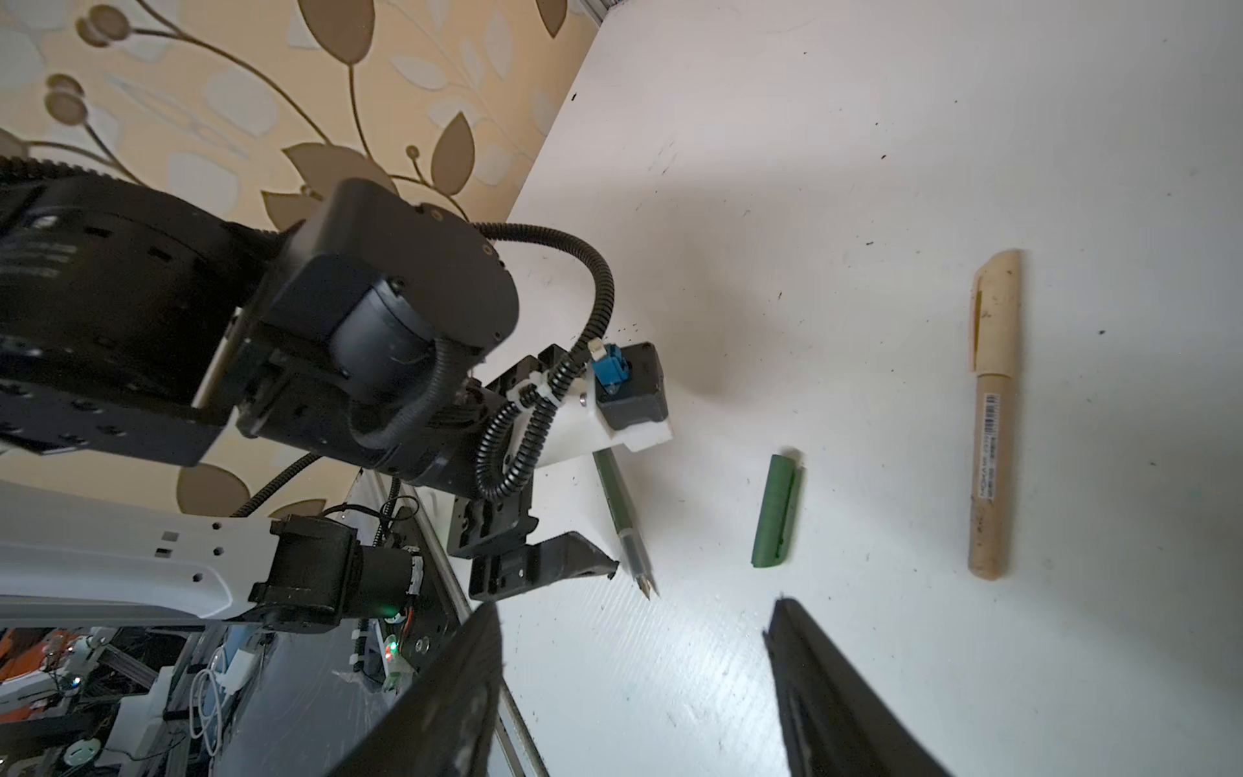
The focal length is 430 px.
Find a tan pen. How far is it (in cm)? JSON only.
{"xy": [994, 292], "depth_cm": 20.2}
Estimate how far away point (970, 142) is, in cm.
24.2
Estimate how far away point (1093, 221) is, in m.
0.195
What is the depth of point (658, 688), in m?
0.257
